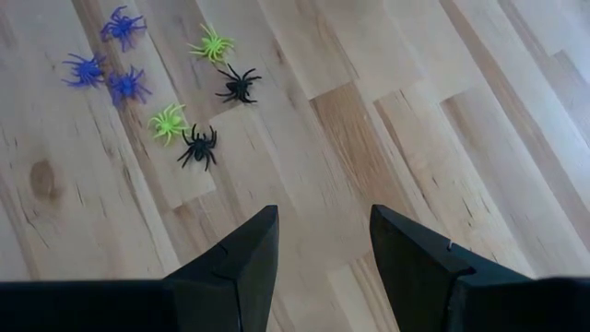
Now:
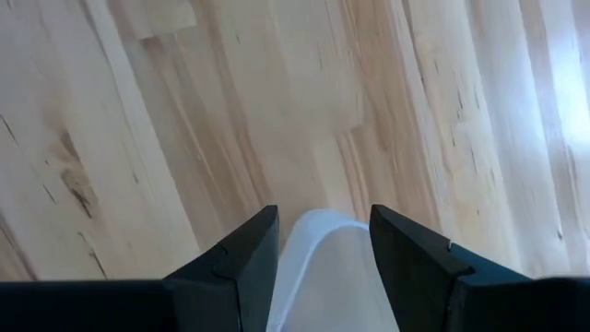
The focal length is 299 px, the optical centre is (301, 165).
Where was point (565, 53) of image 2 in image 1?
[568, 142]
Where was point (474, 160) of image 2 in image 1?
hidden
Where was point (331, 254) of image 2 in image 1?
out of view
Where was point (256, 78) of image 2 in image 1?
hidden
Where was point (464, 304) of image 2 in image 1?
on the gripper
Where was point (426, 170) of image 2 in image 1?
hidden
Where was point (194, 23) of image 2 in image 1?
[214, 188]
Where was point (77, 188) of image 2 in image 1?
out of view
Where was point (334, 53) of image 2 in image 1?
[334, 188]
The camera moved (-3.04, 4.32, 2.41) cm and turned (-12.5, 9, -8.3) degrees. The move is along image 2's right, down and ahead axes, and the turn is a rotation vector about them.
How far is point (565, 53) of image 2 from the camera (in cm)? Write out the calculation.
In image 1: (568, 142)
Lens distortion: small
With the camera's turn undone = (568, 142) rotated by (12.5, -9, 8.3) degrees = (504, 114)
Shift in x = 504 - 565 = -61 px
Pixels from centre = 504 - 301 = 203 px
Depth = (focal length * move right - pixels from centre * move ahead) / shift = (299 * (-3.04) - 203 * 2.41) / (-61) = (-908.96 - 489.23) / (-61) = -1398.19 / (-61) = 22.9 cm
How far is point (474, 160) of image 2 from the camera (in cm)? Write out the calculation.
In image 1: hidden, so can't triangulate
Depth: about 22.1 cm
